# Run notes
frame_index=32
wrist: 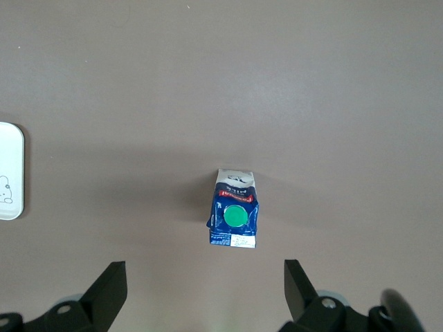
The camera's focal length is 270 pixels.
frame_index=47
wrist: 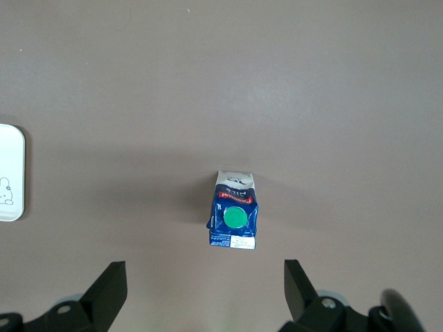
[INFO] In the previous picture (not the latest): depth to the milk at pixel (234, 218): 15.6 inches
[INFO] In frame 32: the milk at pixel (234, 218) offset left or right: Right: 1.2 inches
